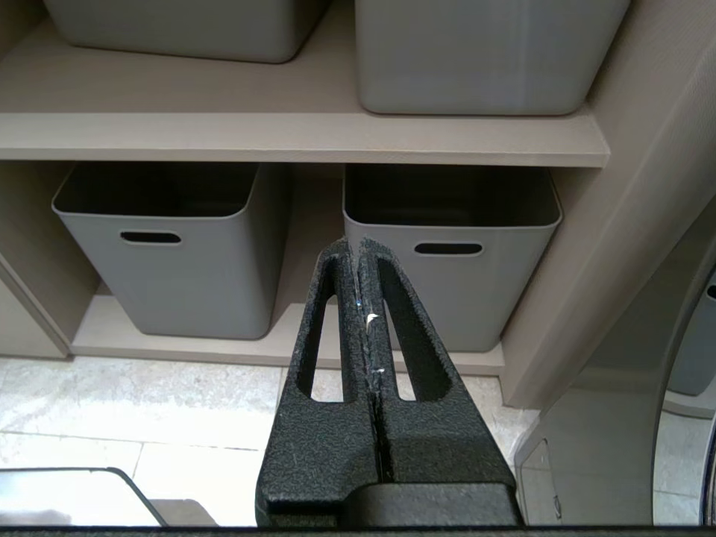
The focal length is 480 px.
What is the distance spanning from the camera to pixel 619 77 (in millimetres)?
459

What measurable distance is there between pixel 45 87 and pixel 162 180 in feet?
0.946

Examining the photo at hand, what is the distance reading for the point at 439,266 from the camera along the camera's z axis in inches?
23.89

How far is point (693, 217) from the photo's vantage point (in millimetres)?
381

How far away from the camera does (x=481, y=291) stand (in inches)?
25.44

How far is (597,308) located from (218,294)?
47.9cm

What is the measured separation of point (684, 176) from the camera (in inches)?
16.42

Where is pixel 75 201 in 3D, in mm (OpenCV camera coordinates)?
(-371, -88, 603)

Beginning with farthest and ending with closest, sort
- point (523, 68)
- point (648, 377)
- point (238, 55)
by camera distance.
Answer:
1. point (238, 55)
2. point (523, 68)
3. point (648, 377)

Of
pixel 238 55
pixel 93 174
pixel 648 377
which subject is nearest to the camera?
pixel 648 377

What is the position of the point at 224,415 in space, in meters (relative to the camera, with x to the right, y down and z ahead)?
(-0.210, 0.229, 0.739)

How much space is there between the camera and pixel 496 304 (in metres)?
0.672

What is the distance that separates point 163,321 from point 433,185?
497 millimetres

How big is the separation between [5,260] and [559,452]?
28.73 inches

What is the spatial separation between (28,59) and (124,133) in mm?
241

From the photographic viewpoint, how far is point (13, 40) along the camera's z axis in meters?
0.606

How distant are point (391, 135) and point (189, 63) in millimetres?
286

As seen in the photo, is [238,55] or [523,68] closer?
[523,68]

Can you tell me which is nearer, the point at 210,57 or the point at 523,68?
the point at 523,68

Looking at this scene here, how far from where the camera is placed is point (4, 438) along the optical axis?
69.7 cm

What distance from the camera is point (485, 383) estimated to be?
793 mm

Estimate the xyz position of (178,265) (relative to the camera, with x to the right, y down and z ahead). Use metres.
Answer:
(-0.240, -0.004, 0.629)

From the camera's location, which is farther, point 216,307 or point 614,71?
point 216,307
